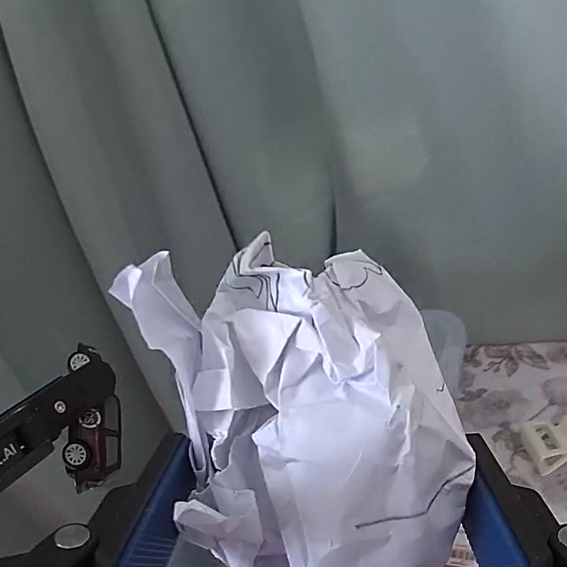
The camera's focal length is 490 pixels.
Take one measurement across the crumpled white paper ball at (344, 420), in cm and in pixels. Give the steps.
Actual span ≈ 6.0 cm
Opposite edges: (192, 464), (450, 391)
Apparent span = √((450 − 192)² + (464 − 391)²) = 268 px
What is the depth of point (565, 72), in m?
0.33
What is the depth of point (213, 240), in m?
0.49
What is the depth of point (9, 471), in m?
0.13
